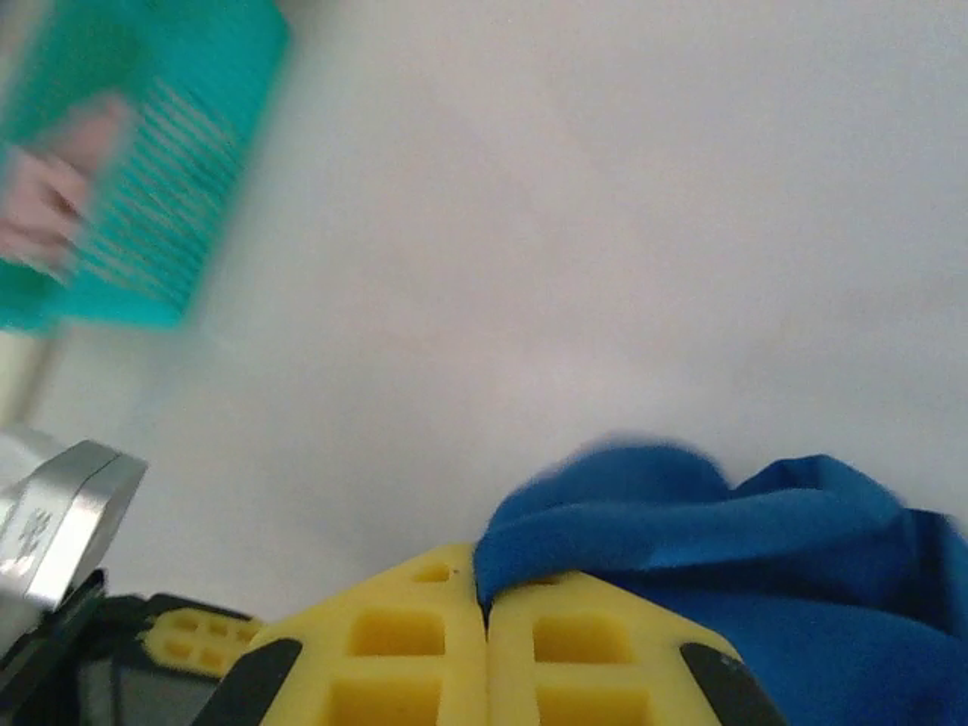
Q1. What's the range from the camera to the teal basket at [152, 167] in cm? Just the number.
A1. 41.6

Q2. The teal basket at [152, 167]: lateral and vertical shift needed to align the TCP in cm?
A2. left 23.7, up 0.9

